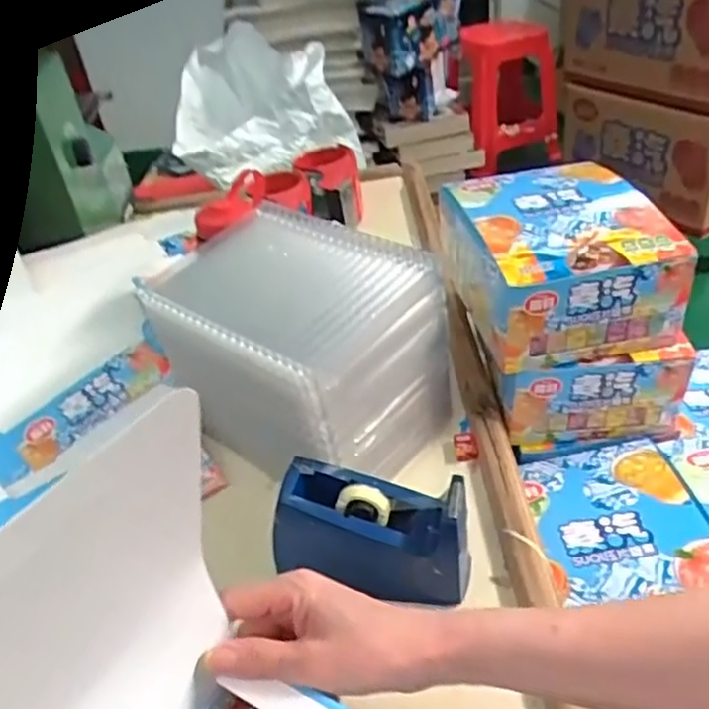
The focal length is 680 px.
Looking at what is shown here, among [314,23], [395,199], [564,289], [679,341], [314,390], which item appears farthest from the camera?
[314,23]

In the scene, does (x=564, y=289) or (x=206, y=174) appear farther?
(x=206, y=174)

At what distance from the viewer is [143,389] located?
2.080 ft

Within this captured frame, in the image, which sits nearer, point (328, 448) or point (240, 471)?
point (328, 448)

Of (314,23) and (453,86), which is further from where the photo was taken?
(453,86)

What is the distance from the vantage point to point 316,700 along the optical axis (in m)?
0.348

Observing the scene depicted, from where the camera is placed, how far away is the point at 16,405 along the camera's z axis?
699 mm

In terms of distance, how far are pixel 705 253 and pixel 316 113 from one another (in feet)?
3.685

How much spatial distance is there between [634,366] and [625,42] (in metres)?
1.133

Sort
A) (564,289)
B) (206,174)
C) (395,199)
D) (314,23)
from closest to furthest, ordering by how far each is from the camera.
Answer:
(564,289), (395,199), (206,174), (314,23)

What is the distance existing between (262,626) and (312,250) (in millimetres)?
315

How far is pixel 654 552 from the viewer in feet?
1.651

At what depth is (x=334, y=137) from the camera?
1.354 meters

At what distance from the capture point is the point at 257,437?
21.75 inches

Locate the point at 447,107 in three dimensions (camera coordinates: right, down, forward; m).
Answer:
(0.298, -0.795, 2.178)

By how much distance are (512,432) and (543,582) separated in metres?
0.164

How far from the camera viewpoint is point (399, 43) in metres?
1.930

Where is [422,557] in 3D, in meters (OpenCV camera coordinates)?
(0.045, 0.134, 0.450)

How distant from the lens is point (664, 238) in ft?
1.733

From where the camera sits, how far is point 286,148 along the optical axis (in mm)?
1278

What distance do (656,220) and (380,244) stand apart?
8.80 inches

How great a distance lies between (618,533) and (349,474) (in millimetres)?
218

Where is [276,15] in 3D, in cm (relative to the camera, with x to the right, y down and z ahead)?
(-22.9, -99.8, 199.5)
